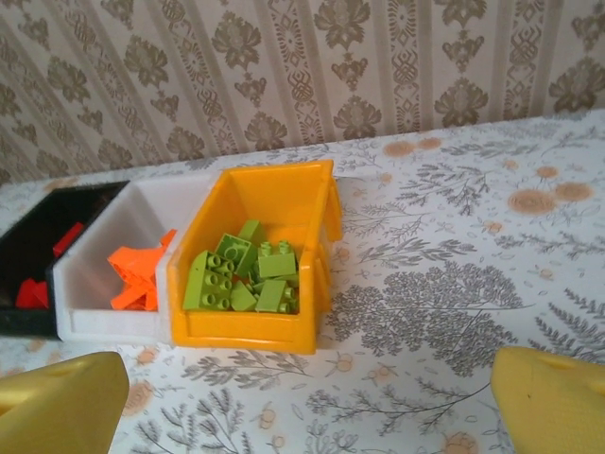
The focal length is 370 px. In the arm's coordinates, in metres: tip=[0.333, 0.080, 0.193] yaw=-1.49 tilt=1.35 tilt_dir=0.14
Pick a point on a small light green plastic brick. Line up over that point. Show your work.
Small light green plastic brick: at (233, 248)
Spot straight below the gripper: below the image
Offset right in the image ≈ -0.097 m
Offset up in the image ≈ 0.204 m
Image right, in the arm's axes = (cos(yaw), sin(yaw)) = (cos(-1.49), sin(-1.49)) = (0.081, -0.997)
Image up, in the arm's axes = (-sin(yaw), cos(yaw)) = (0.997, 0.081)
Move = offset right × image right + offset up × image up = -0.097 × (0.081, -0.997) + 0.204 × (0.997, 0.081) = (0.196, 0.113) m
Target = tip + move = (0.333, 0.080) + (0.196, 0.113) = (0.529, 0.193) m
Length of the move = √(0.196² + 0.113²) = 0.226 m
Lined up before the move (within 0.02 m)? 0.226 ≥ 0.02, so no
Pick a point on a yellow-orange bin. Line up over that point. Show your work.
Yellow-orange bin: at (293, 199)
Spot straight below the gripper: below the image
Offset right in the image ≈ -0.043 m
Offset up in the image ≈ 0.274 m
Image right, in the arm's axes = (cos(yaw), sin(yaw)) = (cos(-1.49), sin(-1.49)) = (0.081, -0.997)
Image up, in the arm's axes = (-sin(yaw), cos(yaw)) = (0.997, 0.081)
Move = offset right × image right + offset up × image up = -0.043 × (0.081, -0.997) + 0.274 × (0.997, 0.081) = (0.270, 0.065) m
Target = tip + move = (0.333, 0.080) + (0.270, 0.065) = (0.603, 0.145) m
Length of the move = √(0.270² + 0.065²) = 0.278 m
Lined up before the move (within 0.02 m)? 0.278 ≥ 0.02, so no
